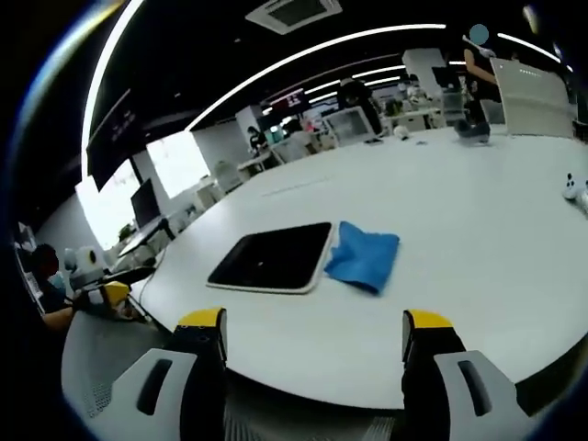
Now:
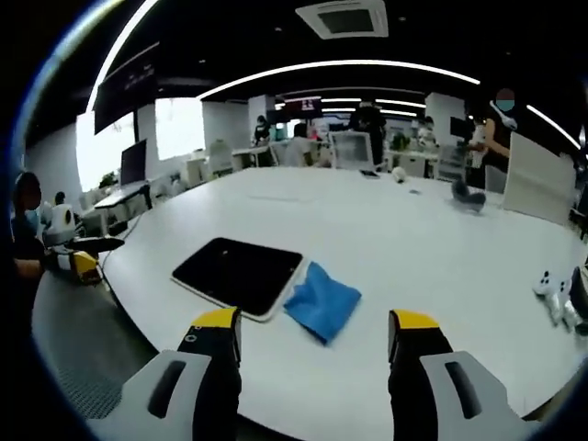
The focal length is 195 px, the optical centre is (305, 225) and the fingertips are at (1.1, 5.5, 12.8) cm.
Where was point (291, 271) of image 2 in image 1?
[324, 240]
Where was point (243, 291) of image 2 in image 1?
[280, 272]
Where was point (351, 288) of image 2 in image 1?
[388, 235]
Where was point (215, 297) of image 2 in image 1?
[254, 285]
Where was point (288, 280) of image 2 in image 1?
[322, 249]
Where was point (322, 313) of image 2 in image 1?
[366, 264]
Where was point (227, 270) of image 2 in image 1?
[261, 260]
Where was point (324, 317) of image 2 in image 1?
[368, 267]
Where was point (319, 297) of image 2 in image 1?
[357, 251]
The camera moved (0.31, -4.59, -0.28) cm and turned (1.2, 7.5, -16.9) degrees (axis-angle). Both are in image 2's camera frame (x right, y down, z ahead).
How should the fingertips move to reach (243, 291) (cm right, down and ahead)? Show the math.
Match in image 1: (280, 272)
Lens distortion: too large to triangulate
Depth by eye ~ 27.6 cm
Right of the camera ~ -9.6 cm
Down from the camera ~ 10.2 cm
From the fingertips = (right, down, depth) - fingertips = (-9.6, 10.2, 27.6) - (1.1, 5.5, 12.8) = (-10.7, 4.7, 14.8) cm
Is that point where the fingertips would close? no
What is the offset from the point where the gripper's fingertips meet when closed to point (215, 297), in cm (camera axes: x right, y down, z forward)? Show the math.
Match in image 1: (254, 285)
Lens distortion: too large to triangulate
Depth by eye ~ 26.3 cm
Right of the camera ~ -13.9 cm
Down from the camera ~ 11.1 cm
From the fingertips = (right, down, depth) - fingertips = (-13.9, 11.1, 26.3) - (1.1, 5.5, 12.8) = (-15.0, 5.6, 13.5) cm
Is that point where the fingertips would close? no
